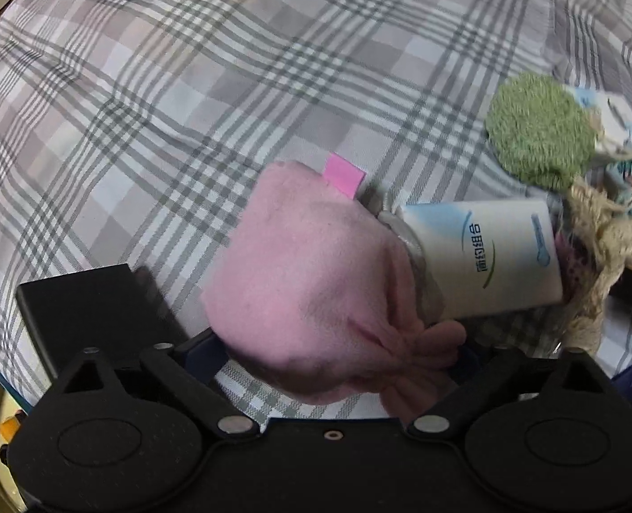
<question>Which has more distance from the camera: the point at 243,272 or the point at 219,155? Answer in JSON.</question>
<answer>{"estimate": "point at 219,155"}</answer>
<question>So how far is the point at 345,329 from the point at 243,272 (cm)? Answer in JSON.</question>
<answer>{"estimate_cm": 3.7}</answer>
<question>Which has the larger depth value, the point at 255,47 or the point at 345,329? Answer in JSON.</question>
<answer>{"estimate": "point at 255,47"}</answer>
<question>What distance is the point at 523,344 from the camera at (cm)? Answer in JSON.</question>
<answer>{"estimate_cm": 13.8}</answer>
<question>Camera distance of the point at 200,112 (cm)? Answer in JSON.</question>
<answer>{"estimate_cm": 17.7}</answer>
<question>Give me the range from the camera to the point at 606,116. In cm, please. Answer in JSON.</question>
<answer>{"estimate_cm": 13.0}</answer>
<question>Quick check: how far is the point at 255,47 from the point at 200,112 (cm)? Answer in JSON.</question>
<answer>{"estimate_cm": 5.9}</answer>
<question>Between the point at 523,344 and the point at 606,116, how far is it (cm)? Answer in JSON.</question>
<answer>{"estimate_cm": 14.9}</answer>
